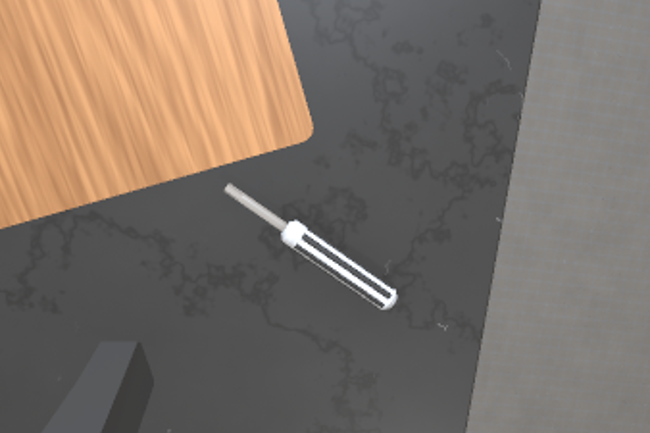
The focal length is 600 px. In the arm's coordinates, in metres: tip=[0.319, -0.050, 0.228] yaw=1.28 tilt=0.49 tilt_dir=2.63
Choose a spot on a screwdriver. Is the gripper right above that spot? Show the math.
Screwdriver: at (325, 254)
Spot straight below the gripper: (332, 209)
Gap right in the picture ≈ -0.005 m
Gap up in the picture ≈ -0.025 m
Picture right, in the arm's axes = (cos(yaw), sin(yaw)) = (cos(1.28), sin(1.28)) = (0.287, 0.958)
Picture up, in the arm's axes = (-sin(yaw), cos(yaw)) = (-0.958, 0.287)
Move = gap right × picture right + gap up × picture up = -0.005 × (0.287, 0.958) + (-0.025) × (-0.958, 0.287) = (0.023, -0.012) m
New position = tip + move = (0.319, -0.050) + (0.023, -0.012) = (0.342, -0.062) m
Distance to move = √(0.023² + (-0.012)²) = 0.026 m
Lined up (within 0.02 m)? 0.026 ≥ 0.02, so no
